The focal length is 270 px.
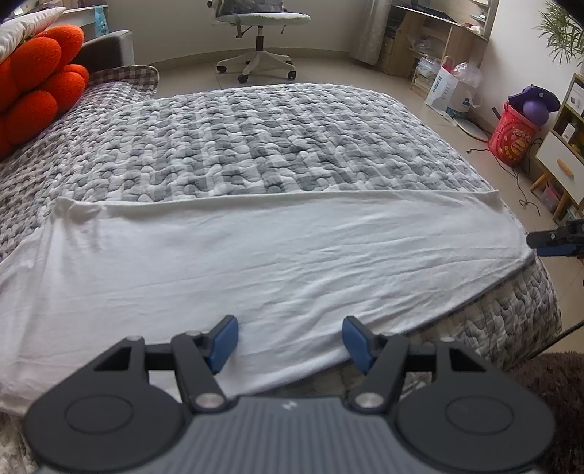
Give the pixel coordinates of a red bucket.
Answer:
[513,134]

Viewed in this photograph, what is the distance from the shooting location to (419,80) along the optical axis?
1646 millimetres

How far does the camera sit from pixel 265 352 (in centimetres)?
16.0

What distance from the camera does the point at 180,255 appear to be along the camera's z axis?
0.194 m

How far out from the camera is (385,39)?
1.729 meters

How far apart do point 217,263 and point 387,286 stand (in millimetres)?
126

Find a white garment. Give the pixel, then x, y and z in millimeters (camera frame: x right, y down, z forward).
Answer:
(255,263), at (-24, 4, 196)

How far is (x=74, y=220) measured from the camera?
0.633 feet

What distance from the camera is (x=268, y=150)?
28.7 centimetres

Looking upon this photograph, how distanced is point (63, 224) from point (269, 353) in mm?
219

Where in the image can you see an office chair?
(261, 32)

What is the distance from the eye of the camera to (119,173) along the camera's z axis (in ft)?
0.820

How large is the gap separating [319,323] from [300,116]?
29.5 centimetres

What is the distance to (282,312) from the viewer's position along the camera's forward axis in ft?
0.576

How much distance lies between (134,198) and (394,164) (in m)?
0.284

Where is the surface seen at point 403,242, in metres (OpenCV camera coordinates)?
(0.097, -0.013, 0.217)

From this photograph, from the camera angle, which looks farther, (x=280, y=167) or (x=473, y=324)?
(x=280, y=167)

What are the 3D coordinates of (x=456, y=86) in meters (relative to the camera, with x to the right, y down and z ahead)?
(1.115, -1.135, 1.291)

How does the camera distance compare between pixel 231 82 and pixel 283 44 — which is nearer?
pixel 231 82

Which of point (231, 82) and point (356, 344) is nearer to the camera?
point (356, 344)
